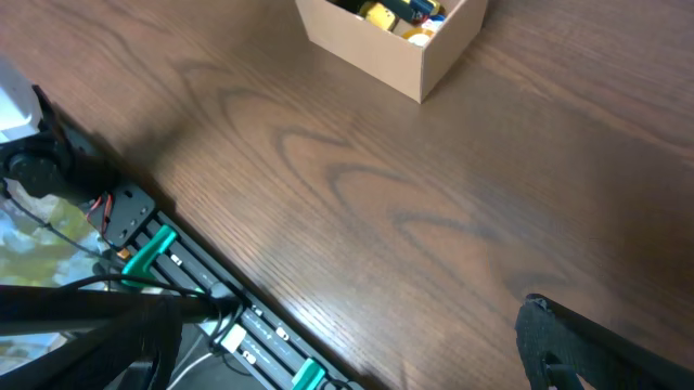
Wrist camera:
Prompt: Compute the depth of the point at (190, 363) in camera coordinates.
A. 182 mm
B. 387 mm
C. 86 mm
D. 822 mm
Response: B

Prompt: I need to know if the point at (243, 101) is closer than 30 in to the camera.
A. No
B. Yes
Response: B

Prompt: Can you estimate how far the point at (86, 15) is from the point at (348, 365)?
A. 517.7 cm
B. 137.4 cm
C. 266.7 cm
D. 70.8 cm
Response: D

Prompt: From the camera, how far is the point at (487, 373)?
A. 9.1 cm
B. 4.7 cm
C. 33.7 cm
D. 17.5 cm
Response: C

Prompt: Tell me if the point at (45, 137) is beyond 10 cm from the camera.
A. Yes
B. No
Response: A

